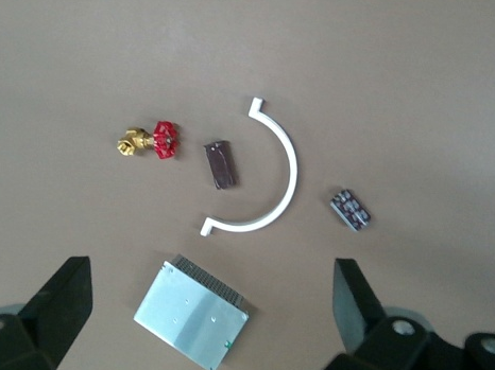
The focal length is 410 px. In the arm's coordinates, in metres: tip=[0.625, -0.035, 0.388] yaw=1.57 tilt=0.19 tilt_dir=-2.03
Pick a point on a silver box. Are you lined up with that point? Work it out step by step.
Silver box: pixel (191, 314)
Where the gripper would land: (282, 169)
Offset right in the picture ≈ -0.121 m
Offset up in the picture ≈ -0.189 m
Picture right, in the arm's axes = (cos(yaw), sin(yaw)) = (cos(1.57), sin(1.57)) = (0.001, 1.000)
Picture up, in the arm's axes = (-sin(yaw), cos(yaw)) = (-1.000, 0.001)
Move = offset right × picture right + offset up × picture up = -0.121 × (0.001, 1.000) + (-0.189) × (-1.000, 0.001) = (0.189, -0.121) m
New position = tip + move = (0.625, -0.035) + (0.189, -0.121) = (0.814, -0.156) m
Distance to move = √(0.189² + (-0.121)²) = 0.224 m
Lined up (within 0.02 m)? 0.224 ≥ 0.02, so no
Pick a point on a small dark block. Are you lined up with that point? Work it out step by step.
Small dark block: pixel (351, 210)
Where the gripper would land: (282, 169)
Offset right in the picture ≈ 0.087 m
Offset up in the picture ≈ -0.049 m
Picture right, in the arm's axes = (cos(yaw), sin(yaw)) = (cos(1.57), sin(1.57)) = (0.001, 1.000)
Picture up, in the arm's axes = (-sin(yaw), cos(yaw)) = (-1.000, 0.001)
Move = offset right × picture right + offset up × picture up = 0.087 × (0.001, 1.000) + (-0.049) × (-1.000, 0.001) = (0.049, 0.087) m
New position = tip + move = (0.625, -0.035) + (0.049, 0.087) = (0.674, 0.052) m
Distance to move = √(0.049² + 0.087²) = 0.100 m
Lined up (within 0.02 m)? 0.100 ≥ 0.02, so no
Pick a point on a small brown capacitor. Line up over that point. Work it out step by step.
Small brown capacitor: pixel (222, 165)
Where the gripper would land: (282, 169)
Offset right in the picture ≈ -0.076 m
Offset up in the picture ≈ 0.009 m
Picture right, in the arm's axes = (cos(yaw), sin(yaw)) = (cos(1.57), sin(1.57)) = (0.001, 1.000)
Picture up, in the arm's axes = (-sin(yaw), cos(yaw)) = (-1.000, 0.001)
Move = offset right × picture right + offset up × picture up = -0.076 × (0.001, 1.000) + 0.009 × (-1.000, 0.001) = (-0.009, -0.076) m
New position = tip + move = (0.625, -0.035) + (-0.009, -0.076) = (0.616, -0.111) m
Distance to move = √((-0.009)² + (-0.076)²) = 0.077 m
Lined up already (within 0.02 m)? 0.077 ≥ 0.02, so no
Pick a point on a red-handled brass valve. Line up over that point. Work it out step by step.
Red-handled brass valve: pixel (152, 142)
Where the gripper would land: (282, 169)
Offset right in the picture ≈ -0.171 m
Offset up in the picture ≈ 0.039 m
Picture right, in the arm's axes = (cos(yaw), sin(yaw)) = (cos(1.57), sin(1.57)) = (0.001, 1.000)
Picture up, in the arm's axes = (-sin(yaw), cos(yaw)) = (-1.000, 0.001)
Move = offset right × picture right + offset up × picture up = -0.171 × (0.001, 1.000) + 0.039 × (-1.000, 0.001) = (-0.039, -0.171) m
New position = tip + move = (0.625, -0.035) + (-0.039, -0.171) = (0.586, -0.206) m
Distance to move = √((-0.039)² + (-0.171)²) = 0.175 m
Lined up already (within 0.02 m)? 0.175 ≥ 0.02, so no
